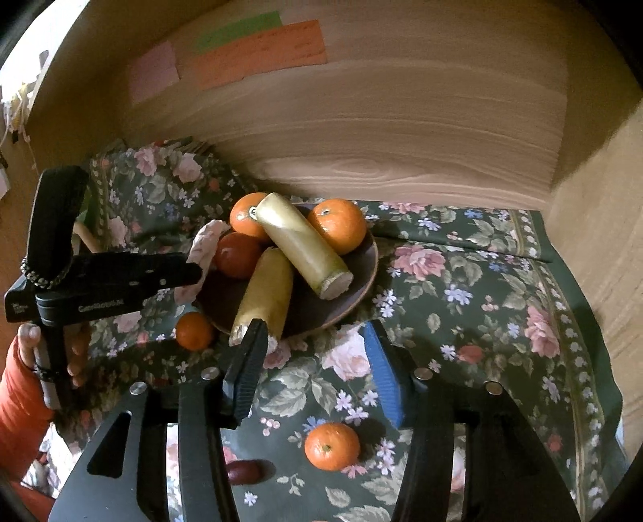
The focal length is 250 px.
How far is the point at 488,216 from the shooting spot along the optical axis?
0.264 metres

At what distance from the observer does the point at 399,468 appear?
0.113 metres

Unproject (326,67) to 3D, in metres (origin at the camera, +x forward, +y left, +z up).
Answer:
(0.227, -0.014, 0.238)

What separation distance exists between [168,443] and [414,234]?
32.7 cm

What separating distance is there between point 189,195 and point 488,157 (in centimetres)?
40.6

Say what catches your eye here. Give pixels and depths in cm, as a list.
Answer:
- wedge (207,245): 22.7 cm
- dark red fruit (243,471): 11.9 cm
- wooden wall (402,141): 27.1 cm
- dark round plate (362,277): 22.5 cm
- cloth (482,321): 18.5 cm

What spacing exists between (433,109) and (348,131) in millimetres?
114

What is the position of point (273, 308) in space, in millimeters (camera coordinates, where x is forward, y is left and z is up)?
(177, 30, -31)

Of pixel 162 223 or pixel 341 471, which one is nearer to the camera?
pixel 341 471

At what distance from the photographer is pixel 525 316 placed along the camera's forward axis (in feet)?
0.571

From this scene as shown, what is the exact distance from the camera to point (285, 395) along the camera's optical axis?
6.69 inches

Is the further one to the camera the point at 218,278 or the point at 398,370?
the point at 218,278

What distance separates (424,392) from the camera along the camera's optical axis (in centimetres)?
6.5

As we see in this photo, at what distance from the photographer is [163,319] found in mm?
241

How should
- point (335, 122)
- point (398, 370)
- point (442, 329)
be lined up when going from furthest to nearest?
point (335, 122) > point (442, 329) > point (398, 370)

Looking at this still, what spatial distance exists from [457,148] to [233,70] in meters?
0.316

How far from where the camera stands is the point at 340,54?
0.210 metres

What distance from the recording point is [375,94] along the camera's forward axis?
0.780 feet
